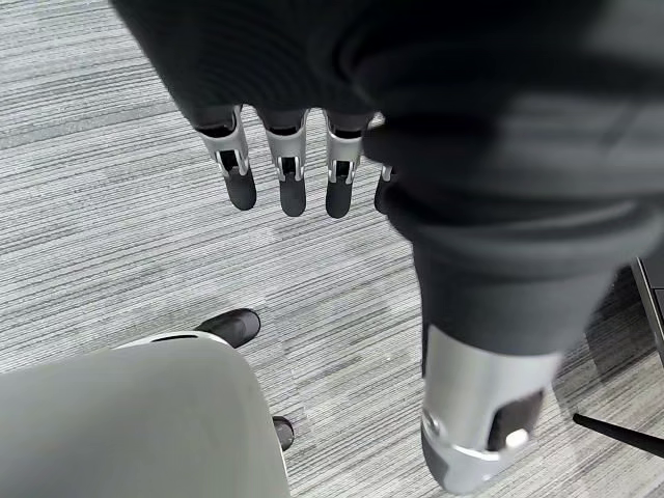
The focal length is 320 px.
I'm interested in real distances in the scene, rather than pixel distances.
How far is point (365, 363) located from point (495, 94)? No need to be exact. 628 mm
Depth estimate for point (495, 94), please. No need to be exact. 44 mm
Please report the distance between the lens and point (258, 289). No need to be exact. 617 mm
